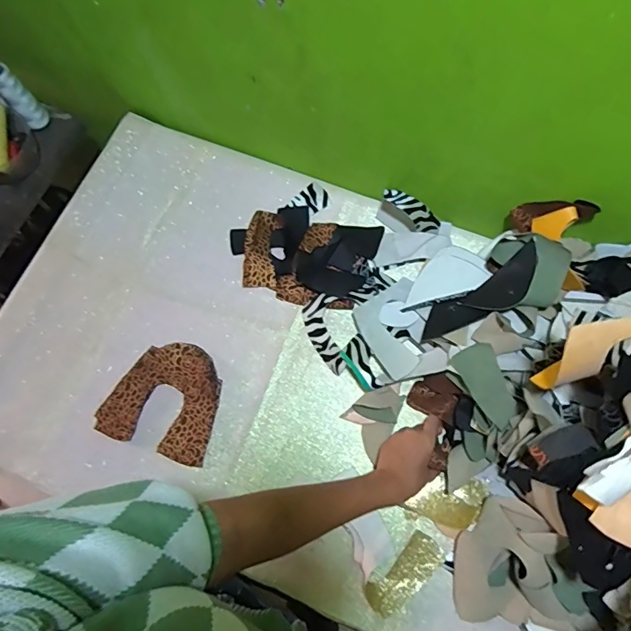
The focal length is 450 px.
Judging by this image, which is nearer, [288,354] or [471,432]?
[471,432]

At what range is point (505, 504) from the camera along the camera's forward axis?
0.547 meters

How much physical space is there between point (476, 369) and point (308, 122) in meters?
0.421

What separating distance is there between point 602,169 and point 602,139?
0.042m

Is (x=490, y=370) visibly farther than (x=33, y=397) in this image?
No

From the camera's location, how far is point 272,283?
731mm

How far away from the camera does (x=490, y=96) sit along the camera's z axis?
1.759ft

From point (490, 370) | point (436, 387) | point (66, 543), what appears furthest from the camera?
point (436, 387)

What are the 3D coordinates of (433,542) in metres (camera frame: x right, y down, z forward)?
(0.160, 0.307, 0.598)

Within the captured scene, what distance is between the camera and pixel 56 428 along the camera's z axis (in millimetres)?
659

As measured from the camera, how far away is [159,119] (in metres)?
0.866

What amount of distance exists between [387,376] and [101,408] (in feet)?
1.354

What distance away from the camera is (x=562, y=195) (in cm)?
60.3

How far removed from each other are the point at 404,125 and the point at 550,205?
228mm

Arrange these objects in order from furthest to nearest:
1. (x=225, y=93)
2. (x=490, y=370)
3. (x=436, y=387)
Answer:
(x=225, y=93), (x=436, y=387), (x=490, y=370)

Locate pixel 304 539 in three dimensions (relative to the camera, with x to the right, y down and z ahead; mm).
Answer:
(-11, 222, 444)

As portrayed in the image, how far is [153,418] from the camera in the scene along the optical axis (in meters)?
0.660

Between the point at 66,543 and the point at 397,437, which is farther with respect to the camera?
the point at 397,437

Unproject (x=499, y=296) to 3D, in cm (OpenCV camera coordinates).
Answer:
(26.0, -2.7, 63.4)

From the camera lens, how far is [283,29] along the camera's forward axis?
54.7cm

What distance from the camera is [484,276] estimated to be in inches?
25.97

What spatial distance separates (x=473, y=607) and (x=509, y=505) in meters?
0.147

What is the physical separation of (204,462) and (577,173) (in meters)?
0.626
